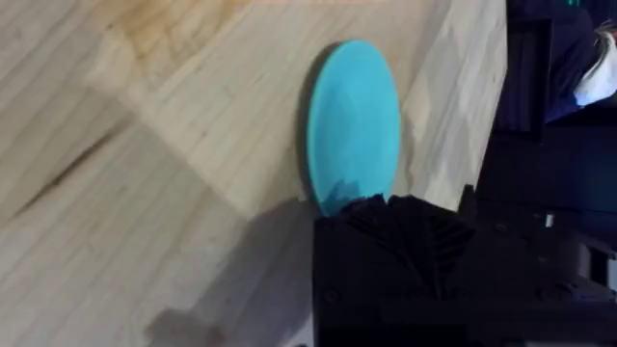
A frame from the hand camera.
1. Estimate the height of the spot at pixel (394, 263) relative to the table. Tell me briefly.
Its height is 6.6 cm.
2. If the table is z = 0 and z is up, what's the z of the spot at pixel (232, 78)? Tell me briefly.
It's 0.0 cm up.
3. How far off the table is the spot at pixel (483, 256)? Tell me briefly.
Its height is 8.8 cm.
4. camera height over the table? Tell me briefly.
It's 10.5 cm up.
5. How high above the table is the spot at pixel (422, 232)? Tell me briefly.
It's 6.8 cm up.
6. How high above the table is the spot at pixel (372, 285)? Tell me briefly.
It's 6.4 cm up.
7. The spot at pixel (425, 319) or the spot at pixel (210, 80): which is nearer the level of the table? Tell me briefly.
It's the spot at pixel (210, 80).
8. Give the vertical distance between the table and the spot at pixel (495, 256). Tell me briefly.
Its height is 9.1 cm.
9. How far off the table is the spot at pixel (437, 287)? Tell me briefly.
It's 8.0 cm up.
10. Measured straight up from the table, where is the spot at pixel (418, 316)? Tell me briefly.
It's 7.9 cm up.
